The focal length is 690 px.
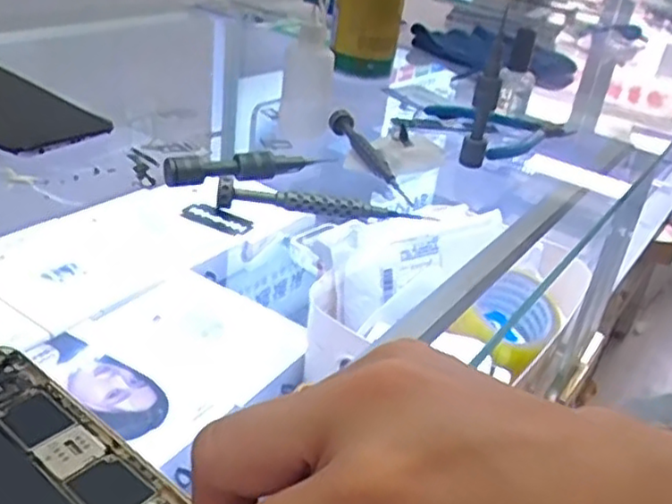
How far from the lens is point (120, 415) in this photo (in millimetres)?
550

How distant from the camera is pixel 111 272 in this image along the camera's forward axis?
721 millimetres

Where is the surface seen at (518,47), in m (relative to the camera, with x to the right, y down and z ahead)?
(0.155, -0.173, 0.581)

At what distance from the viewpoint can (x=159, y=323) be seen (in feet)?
2.186

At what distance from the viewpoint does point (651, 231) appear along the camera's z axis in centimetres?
116.1

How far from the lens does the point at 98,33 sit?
1087 millimetres

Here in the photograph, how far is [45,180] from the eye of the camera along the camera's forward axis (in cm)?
39.2

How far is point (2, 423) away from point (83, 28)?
100.0 centimetres

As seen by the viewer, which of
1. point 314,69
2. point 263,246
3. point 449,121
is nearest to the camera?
point 314,69

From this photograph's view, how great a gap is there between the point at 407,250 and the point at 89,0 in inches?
28.05

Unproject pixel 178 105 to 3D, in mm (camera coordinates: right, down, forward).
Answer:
(-253, -236, 1103)

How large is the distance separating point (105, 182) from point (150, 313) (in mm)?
291

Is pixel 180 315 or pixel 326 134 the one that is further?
pixel 180 315

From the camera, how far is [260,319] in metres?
0.694

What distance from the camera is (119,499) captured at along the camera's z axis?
20.9 cm

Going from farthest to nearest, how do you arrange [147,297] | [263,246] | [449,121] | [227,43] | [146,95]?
[146,95]
[227,43]
[263,246]
[147,297]
[449,121]

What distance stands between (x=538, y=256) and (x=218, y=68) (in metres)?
0.488

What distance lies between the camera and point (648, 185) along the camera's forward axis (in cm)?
131.9

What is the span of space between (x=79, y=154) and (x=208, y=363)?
0.274 m

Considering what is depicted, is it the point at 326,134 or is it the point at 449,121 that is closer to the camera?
the point at 326,134

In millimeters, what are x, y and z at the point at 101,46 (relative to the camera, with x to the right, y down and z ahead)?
(-376, -330, 1101)

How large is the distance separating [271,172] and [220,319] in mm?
302

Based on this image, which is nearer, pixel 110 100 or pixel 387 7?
pixel 387 7
